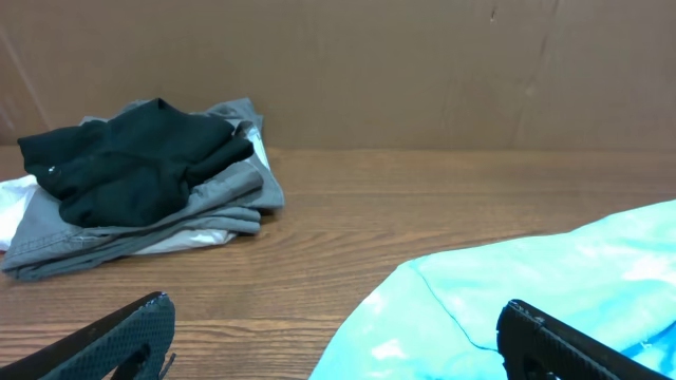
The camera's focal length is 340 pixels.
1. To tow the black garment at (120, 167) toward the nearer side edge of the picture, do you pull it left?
yes
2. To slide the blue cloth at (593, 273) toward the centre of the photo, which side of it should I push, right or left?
right
